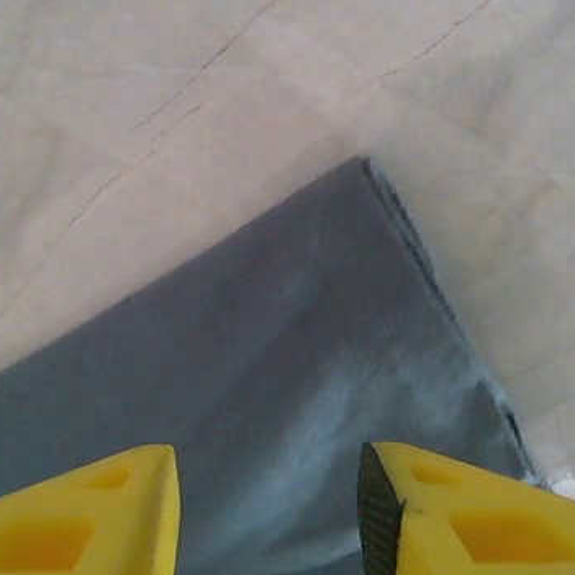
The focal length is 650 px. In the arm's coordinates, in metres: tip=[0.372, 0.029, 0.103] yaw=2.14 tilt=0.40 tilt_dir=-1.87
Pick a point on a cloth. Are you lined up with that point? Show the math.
Cloth: at (307, 339)
Where the gripper would land: (348, 318)
Offset right in the image ≈ -0.012 m
Offset up in the image ≈ -0.008 m
Image right, in the arm's axes = (cos(yaw), sin(yaw)) = (cos(2.14), sin(2.14)) = (-0.539, 0.842)
Image up, in the arm's axes = (-sin(yaw), cos(yaw)) = (-0.842, -0.539)
Move = offset right × image right + offset up × image up = -0.012 × (-0.539, 0.842) + (-0.008) × (-0.842, -0.539) = (0.013, -0.006) m
Goal = tip + move = (0.372, 0.029) + (0.013, -0.006) = (0.385, 0.023) m
Distance to move = √(0.013² + (-0.006)²) = 0.014 m
Lined up (within 0.02 m)? 0.014 < 0.02, so yes
